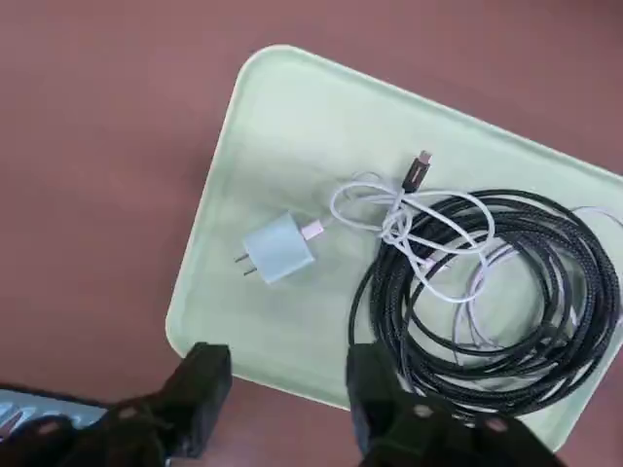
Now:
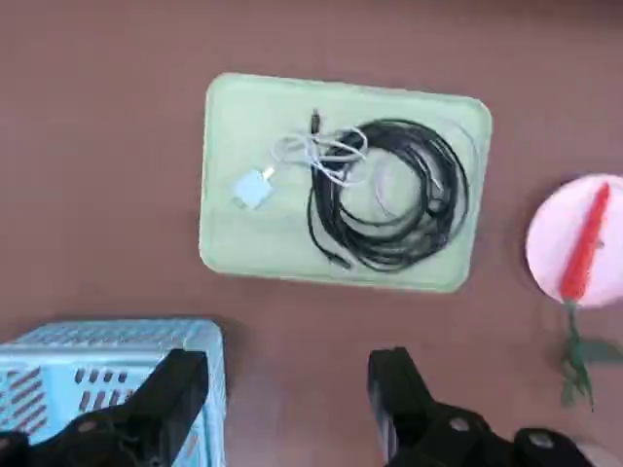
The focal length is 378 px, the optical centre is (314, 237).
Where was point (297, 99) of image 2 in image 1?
[391, 121]
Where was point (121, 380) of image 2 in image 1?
out of view
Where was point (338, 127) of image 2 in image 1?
[445, 187]
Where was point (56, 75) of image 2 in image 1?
out of view
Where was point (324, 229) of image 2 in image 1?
[373, 334]
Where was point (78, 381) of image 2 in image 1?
out of view
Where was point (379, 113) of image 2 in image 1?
[515, 179]
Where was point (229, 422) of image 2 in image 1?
out of view
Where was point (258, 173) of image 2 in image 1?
[294, 226]
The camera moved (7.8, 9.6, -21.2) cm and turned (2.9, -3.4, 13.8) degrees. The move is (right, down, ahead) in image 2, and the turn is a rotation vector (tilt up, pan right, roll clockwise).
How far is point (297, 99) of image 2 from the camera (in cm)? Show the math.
In image 1: (391, 121)
Lens distortion: small
With the camera's turn undone = (391, 121) rotated by (-2.9, 3.4, -13.8) degrees = (385, 123)
Disparity in x = 385 - 297 = 88 px
Pixels from centre = 385 - 314 = 71 px
Depth = (focal length * move right - pixels from centre * move ahead) / disparity = (378 * 7.8 - 71 * (-21.2)) / 88 = (2948.4 - (-1505.2)) / 88 = 4453.6 / 88 = 50.6 cm
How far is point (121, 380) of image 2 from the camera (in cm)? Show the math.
In image 1: out of view, so can't triangulate
Estimated depth ~ 56.2 cm
